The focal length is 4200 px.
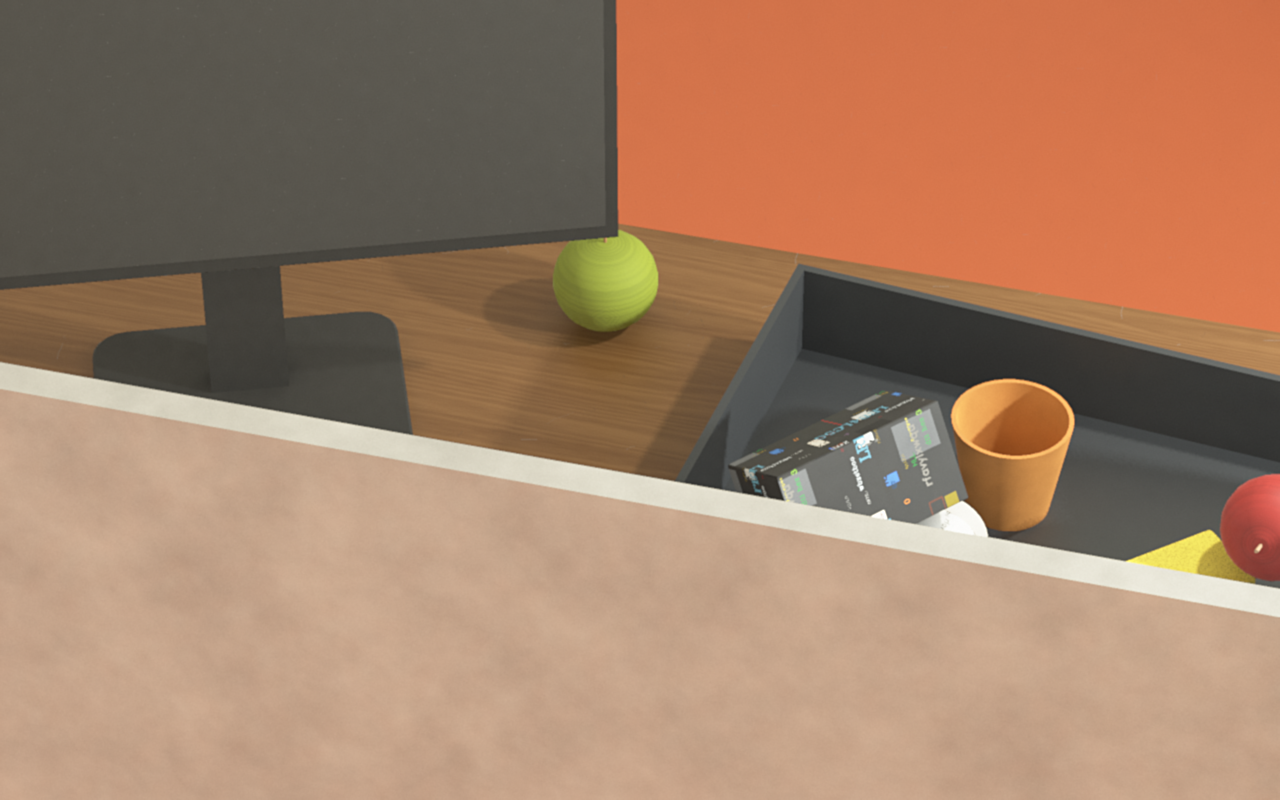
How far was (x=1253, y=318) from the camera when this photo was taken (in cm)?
428.1

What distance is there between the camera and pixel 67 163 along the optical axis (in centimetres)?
282.2

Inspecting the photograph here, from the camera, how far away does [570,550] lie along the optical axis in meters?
2.138

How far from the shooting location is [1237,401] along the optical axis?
2.910 metres

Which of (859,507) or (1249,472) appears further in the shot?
(1249,472)

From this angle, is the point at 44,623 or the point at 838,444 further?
the point at 838,444

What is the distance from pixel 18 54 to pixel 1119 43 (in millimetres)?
2117

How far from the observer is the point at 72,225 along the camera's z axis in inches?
112.45

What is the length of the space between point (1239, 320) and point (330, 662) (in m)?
2.195

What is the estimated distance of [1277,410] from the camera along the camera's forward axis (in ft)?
9.521

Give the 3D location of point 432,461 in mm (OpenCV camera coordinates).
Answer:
(-105, 31, 2129)

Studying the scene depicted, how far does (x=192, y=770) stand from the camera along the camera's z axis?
232.2 centimetres

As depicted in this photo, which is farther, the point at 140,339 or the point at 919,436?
the point at 140,339

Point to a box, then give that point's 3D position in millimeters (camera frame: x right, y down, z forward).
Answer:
(862, 462), at (145, 41, 2734)

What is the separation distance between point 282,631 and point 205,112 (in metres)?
0.667

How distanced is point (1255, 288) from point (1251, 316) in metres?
0.047

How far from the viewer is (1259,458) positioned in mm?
2933

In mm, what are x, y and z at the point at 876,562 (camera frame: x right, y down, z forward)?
(118, 81, 2087)
